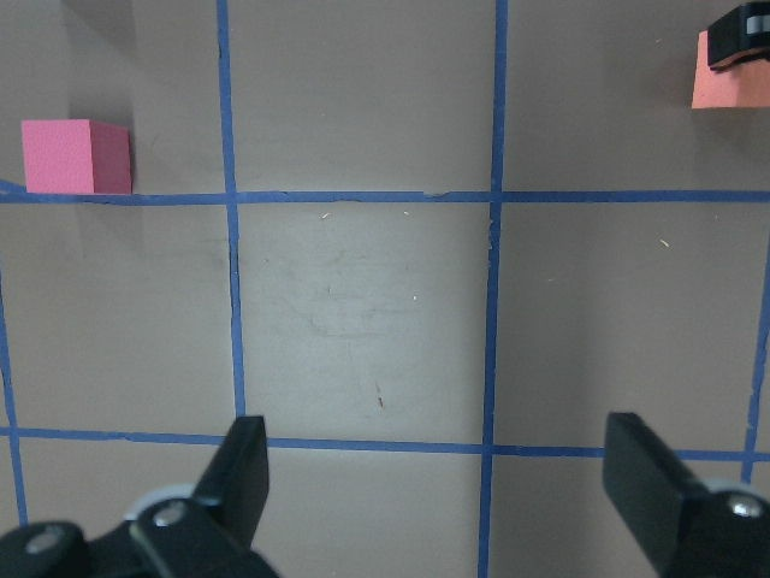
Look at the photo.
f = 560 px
1. Find the gripper displacement, left-right and up-down in the camera view, that aligns it with the pinkish-red block @ (73, 157). I need it in millimeters.
283 millimeters to the left, then 81 millimeters up
2. lateral/vertical alignment correction for the orange block @ (739, 87)
I need it in millimeters.
240 millimeters to the right, then 131 millimeters up
3. remaining fingertip advance to the pinkish-red block @ (73, 157), in millimeters?
320 millimeters
4. If we only count the gripper's forward direction, how far is the orange block @ (739, 87) from the fingertips, in millimeters?
300 millimeters
